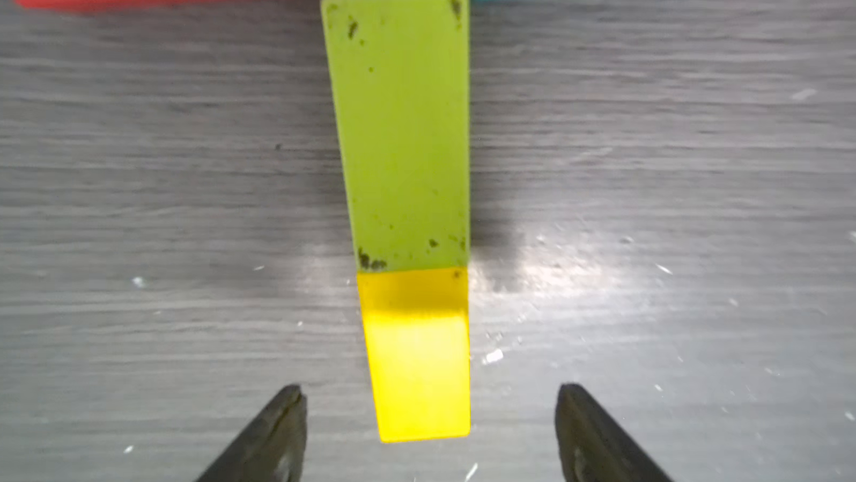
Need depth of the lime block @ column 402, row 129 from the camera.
8.2 centimetres

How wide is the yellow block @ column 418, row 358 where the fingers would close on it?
2.9 centimetres

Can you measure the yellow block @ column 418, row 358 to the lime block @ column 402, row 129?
6.1 centimetres

